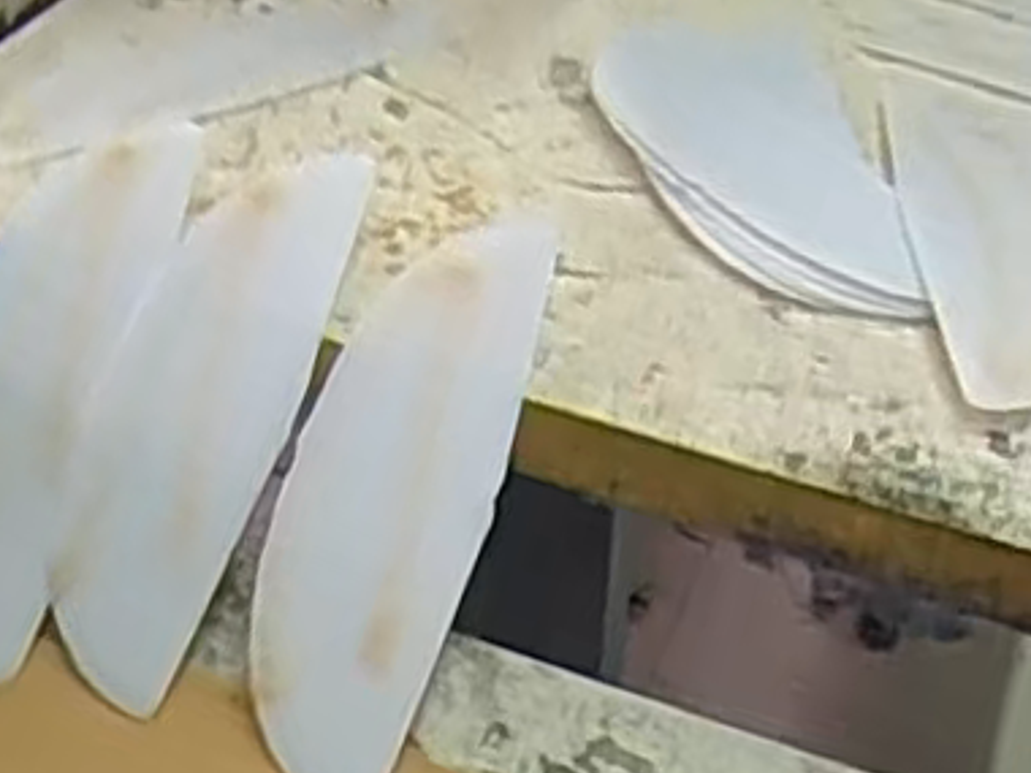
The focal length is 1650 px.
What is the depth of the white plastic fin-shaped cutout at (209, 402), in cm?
59.6
